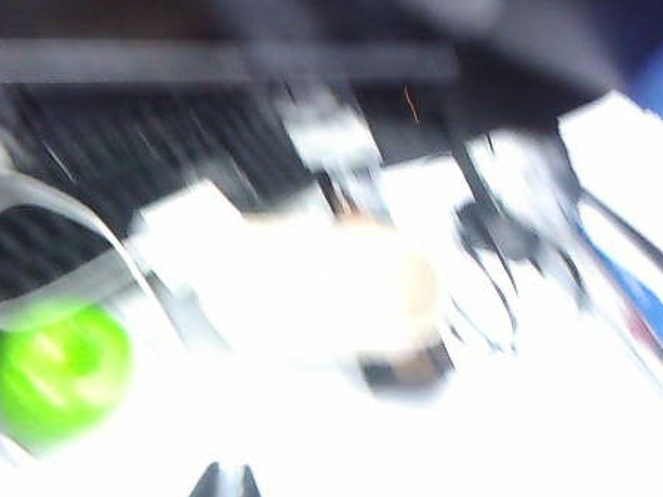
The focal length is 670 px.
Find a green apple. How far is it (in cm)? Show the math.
Location: (55, 367)
Opposite edges: (30, 328), (94, 426)
Size in pixels = √((94 − 30)² + (426 − 328)²) = 117 px
Physical size ≈ 6.5 cm
Depth = focal length × physical size ÷ size in pixels = 670 × 6.5 ÷ 117 = 37.2 cm
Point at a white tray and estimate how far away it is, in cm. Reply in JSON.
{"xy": [312, 293], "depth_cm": 57.2}
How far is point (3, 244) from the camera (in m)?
0.442
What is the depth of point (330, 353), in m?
0.514
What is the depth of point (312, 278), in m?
0.580
